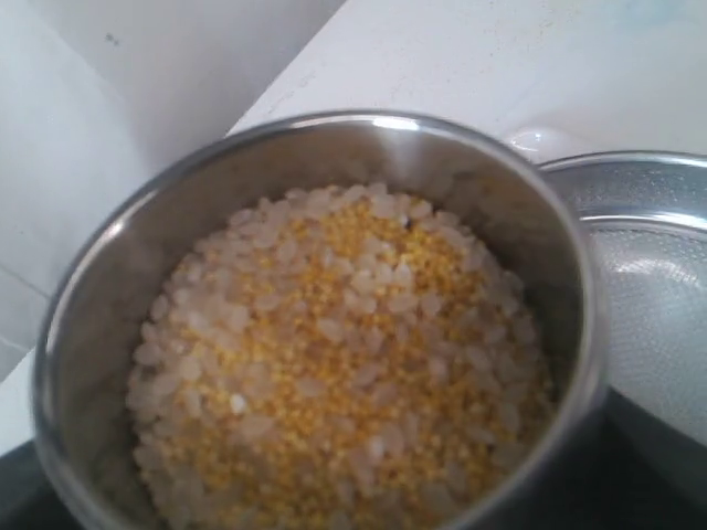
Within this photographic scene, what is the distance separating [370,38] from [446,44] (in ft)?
0.266

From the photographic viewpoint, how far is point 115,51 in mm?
454

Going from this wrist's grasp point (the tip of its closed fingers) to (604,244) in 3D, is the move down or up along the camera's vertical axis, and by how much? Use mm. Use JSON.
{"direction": "up", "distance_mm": 30}

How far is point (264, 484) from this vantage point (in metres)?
0.069

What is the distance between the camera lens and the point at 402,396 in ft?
0.271

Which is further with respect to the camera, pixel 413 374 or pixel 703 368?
pixel 703 368

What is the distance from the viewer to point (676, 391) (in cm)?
23.6

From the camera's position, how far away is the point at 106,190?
491 millimetres

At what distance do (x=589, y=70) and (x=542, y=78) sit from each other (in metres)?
0.029

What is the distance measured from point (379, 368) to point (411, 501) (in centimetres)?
2.4

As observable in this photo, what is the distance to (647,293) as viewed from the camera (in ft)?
0.868

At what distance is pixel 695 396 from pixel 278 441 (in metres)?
0.223

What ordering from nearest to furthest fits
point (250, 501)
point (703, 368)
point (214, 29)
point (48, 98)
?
point (250, 501), point (703, 368), point (48, 98), point (214, 29)

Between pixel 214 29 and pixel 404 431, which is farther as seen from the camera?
pixel 214 29

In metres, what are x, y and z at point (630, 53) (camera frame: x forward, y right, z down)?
(0.361, 0.183, -0.123)

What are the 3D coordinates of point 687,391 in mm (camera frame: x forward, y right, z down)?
(234, 143, 64)

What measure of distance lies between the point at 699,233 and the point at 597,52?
169 millimetres

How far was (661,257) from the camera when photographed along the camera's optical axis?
0.268m

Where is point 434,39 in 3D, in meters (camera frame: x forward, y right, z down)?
(0.450, 0.068, -0.166)

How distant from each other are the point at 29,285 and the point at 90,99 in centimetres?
16.8

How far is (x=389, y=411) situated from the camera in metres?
0.081

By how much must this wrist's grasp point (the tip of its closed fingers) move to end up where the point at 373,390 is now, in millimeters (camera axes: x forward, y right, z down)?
(-36, 2, -9)

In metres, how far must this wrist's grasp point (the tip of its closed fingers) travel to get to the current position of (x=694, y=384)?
0.188

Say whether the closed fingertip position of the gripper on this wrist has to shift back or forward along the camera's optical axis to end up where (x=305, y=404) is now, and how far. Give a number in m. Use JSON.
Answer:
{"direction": "back", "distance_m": 0.037}

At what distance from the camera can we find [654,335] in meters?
0.253

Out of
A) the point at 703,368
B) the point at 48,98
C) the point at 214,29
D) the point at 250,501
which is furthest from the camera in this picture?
the point at 214,29

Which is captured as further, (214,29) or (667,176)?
(214,29)
